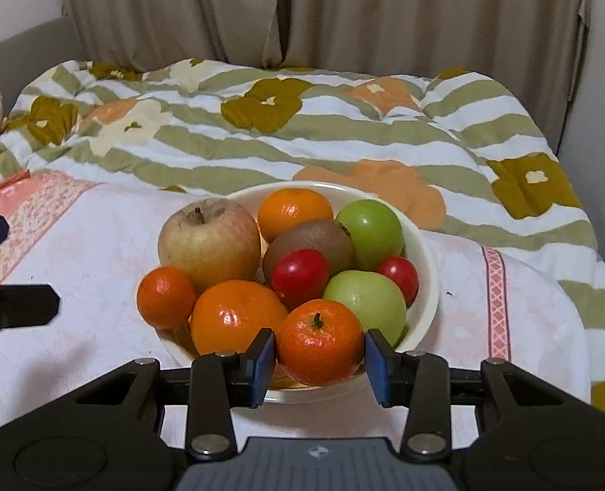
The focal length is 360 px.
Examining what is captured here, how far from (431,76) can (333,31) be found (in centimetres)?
37.1

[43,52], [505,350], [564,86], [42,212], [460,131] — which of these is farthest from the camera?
[43,52]

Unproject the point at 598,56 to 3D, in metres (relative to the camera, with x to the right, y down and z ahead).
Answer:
(0.872, -0.572, 0.713)

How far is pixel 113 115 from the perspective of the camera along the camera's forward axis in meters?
0.969

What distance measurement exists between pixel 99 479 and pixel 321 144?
0.763 meters

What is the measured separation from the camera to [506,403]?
0.212 feet

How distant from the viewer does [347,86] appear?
106.0cm

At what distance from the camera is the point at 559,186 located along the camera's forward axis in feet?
1.912

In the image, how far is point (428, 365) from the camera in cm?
9.1

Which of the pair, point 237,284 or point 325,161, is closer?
point 237,284

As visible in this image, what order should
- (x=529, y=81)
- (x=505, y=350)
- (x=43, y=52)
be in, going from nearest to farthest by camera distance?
(x=505, y=350)
(x=529, y=81)
(x=43, y=52)

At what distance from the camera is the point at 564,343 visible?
0.199 m

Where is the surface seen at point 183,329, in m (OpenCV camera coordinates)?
(-0.071, 0.050, 0.208)

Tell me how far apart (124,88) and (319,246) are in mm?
1309

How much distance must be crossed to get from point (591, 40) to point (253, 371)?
129.5 cm

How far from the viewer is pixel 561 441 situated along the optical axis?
0.154 ft

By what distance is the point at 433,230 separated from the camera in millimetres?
564

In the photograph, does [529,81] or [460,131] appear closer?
[460,131]

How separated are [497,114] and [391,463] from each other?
941 mm

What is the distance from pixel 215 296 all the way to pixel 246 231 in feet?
0.157

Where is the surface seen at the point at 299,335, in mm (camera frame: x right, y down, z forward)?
(-1, 33, 131)

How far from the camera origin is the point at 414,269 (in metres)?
0.236

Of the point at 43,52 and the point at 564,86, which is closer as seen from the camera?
the point at 564,86
